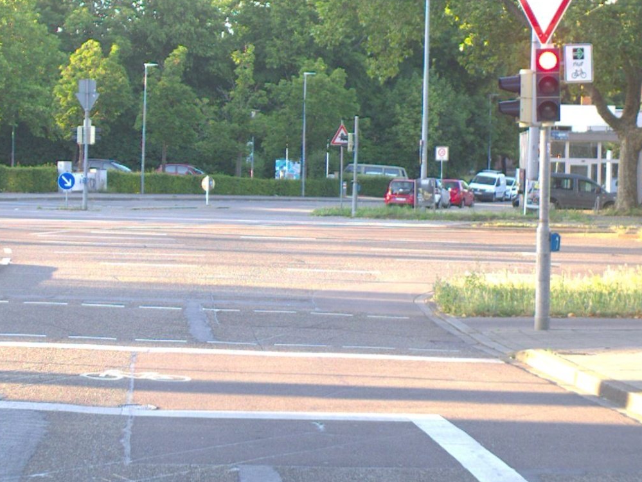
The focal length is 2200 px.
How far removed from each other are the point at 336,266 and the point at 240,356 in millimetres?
16685

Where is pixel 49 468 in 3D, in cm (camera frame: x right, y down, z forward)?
(-148, 123, 1195)

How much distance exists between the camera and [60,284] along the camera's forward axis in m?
29.8

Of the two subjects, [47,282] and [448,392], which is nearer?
[448,392]

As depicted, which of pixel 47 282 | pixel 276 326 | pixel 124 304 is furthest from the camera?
pixel 47 282

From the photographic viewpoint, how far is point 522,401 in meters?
16.9

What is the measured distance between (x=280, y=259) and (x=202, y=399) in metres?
21.8

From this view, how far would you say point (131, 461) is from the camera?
1233 cm

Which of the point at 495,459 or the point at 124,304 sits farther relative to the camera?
the point at 124,304

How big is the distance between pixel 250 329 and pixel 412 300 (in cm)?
629

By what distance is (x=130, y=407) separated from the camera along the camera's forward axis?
50.6ft

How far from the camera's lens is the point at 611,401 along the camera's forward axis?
1712cm

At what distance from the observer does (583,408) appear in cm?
1625

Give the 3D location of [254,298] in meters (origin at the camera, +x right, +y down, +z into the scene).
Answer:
(-0.86, 0.74, 28.40)

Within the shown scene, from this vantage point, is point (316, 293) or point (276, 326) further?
point (316, 293)

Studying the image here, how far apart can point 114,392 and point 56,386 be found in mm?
554

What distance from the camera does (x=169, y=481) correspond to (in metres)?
11.6

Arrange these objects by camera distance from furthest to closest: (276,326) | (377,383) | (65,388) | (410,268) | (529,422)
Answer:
(410,268), (276,326), (377,383), (65,388), (529,422)

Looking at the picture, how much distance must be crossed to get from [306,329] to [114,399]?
8.34m

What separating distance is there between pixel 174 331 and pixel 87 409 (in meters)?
7.76

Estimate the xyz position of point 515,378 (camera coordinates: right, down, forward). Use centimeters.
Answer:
(165, 116, 1887)

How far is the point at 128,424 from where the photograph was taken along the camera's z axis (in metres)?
14.3

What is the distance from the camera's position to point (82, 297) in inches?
1075
